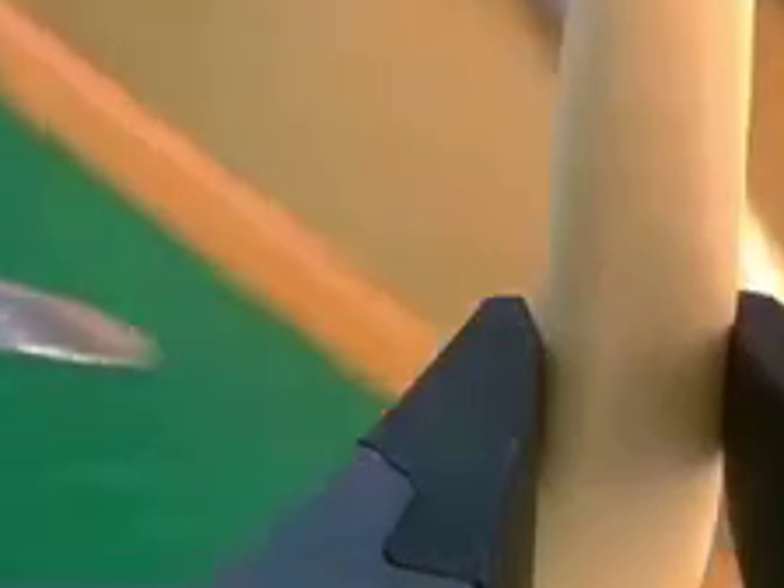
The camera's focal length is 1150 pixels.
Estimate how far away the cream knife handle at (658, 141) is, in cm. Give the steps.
Physical size ≈ 1.5 cm
Opposite edges: (557, 133), (742, 148)
Apparent size = √((742 - 557)² + (148 - 133)²) = 186 px
Depth = focal length × physical size / apparent size = 1150 × 1.5 / 186 = 9.3 cm
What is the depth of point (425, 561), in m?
0.060
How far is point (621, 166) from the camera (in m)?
0.094
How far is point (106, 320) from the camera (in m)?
0.248
